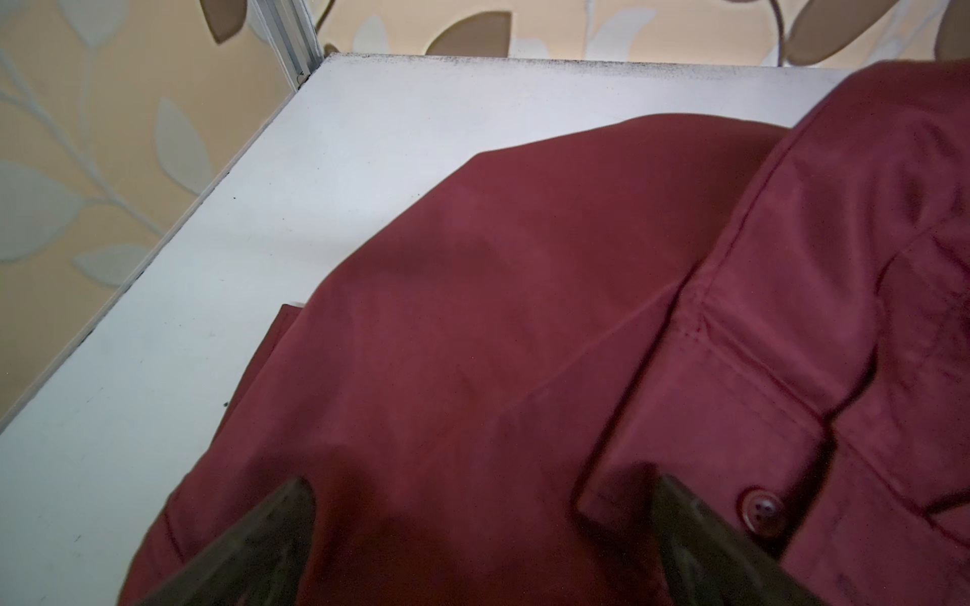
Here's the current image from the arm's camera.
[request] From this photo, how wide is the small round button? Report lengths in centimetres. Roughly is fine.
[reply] 1
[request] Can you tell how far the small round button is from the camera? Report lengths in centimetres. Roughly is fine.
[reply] 9
